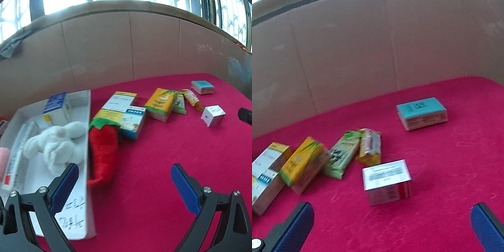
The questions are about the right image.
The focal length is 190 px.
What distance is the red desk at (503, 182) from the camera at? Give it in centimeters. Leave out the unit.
20.8
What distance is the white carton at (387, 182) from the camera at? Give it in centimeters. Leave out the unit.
20.0
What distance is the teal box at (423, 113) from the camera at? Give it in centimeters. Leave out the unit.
30.1
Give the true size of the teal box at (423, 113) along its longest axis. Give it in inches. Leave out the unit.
3.1
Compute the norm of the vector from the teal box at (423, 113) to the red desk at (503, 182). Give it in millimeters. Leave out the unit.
162
